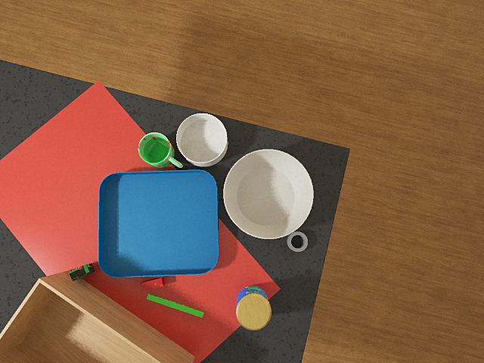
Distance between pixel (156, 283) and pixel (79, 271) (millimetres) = 172
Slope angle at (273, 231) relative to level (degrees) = 67
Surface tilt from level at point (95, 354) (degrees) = 0
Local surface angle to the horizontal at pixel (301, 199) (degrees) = 66
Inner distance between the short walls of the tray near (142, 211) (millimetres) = 276
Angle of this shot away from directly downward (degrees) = 7
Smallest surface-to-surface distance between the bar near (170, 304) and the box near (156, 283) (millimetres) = 12
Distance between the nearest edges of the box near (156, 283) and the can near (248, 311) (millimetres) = 174
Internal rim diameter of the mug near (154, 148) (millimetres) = 69
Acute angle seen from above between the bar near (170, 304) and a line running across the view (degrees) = 18
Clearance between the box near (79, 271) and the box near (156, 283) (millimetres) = 117
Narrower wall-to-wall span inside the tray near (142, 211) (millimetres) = 241
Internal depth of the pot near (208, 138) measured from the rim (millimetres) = 50
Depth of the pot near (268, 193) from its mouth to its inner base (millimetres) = 87
